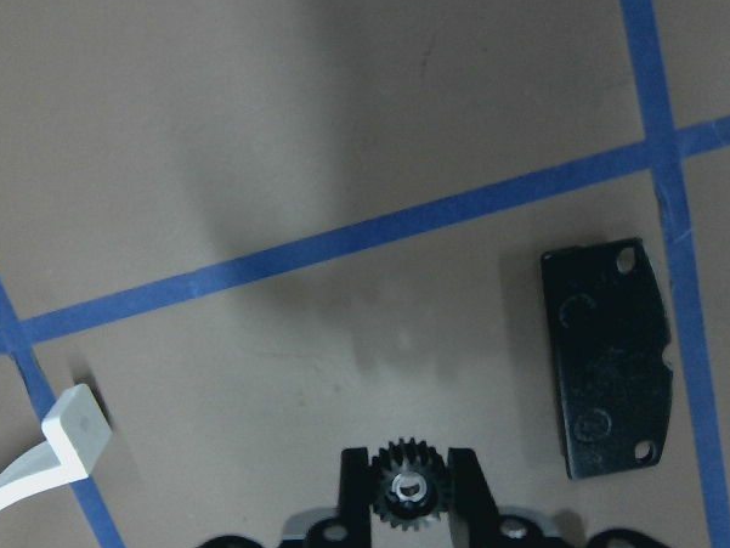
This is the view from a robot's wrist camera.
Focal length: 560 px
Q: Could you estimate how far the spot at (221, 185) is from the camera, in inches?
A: 7.7 in
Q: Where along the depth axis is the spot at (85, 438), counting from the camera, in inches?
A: 7.8 in
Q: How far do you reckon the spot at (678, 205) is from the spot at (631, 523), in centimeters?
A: 12.9 cm
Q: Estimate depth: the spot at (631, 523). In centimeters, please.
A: 22.8 cm
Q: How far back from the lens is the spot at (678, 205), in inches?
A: 7.8 in
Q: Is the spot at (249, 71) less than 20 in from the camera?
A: yes
